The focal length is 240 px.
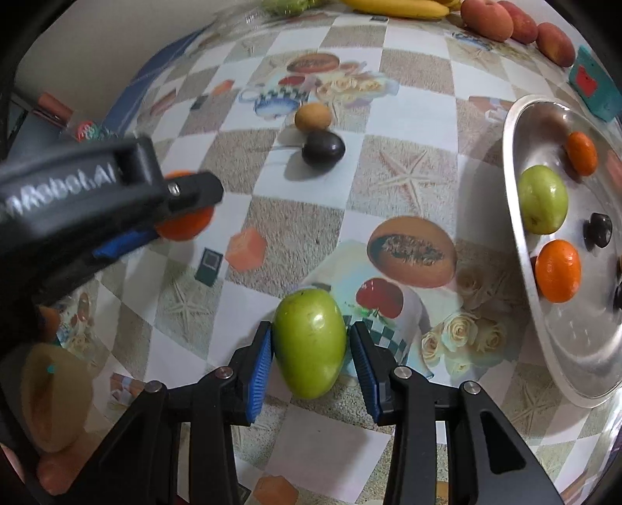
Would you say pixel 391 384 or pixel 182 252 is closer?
pixel 391 384

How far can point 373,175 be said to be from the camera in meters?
0.136

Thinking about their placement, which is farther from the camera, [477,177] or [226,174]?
[226,174]

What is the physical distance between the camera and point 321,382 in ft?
0.339

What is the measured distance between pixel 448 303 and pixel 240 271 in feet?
0.417

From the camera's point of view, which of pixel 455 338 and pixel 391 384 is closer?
pixel 391 384

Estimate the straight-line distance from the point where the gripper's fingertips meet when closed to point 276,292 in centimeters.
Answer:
3.2

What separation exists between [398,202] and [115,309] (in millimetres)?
278

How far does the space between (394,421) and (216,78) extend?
338mm

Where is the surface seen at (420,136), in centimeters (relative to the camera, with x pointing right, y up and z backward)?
(7.4, 8.8, -13.1)

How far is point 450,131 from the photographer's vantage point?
0.125 metres

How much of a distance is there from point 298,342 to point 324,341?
1.2cm

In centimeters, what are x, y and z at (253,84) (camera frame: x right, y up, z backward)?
(-5.6, 18.2, -18.1)

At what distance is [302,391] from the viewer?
104 mm

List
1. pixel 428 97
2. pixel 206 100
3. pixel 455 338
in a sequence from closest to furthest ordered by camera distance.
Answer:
pixel 455 338, pixel 428 97, pixel 206 100

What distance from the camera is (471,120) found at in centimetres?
12.1

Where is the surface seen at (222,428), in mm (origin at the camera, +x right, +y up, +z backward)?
(-23, -43, -51)

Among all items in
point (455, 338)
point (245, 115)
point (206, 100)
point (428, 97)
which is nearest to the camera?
point (455, 338)

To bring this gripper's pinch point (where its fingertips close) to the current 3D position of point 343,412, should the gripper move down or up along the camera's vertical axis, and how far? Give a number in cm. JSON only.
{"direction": "down", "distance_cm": 4.8}

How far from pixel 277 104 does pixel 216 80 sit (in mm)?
121

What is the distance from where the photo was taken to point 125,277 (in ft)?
0.615

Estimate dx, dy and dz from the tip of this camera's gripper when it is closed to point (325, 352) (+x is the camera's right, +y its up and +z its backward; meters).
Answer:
(0.006, -0.002, 0.027)

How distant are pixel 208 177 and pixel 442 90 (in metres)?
0.184

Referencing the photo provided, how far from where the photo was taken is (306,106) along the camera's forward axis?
13.5cm

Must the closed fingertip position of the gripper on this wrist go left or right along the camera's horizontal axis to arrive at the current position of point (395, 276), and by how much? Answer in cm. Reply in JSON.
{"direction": "right", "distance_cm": 4.5}

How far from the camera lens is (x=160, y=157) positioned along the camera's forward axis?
203 millimetres

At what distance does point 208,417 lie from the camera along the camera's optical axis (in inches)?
2.10
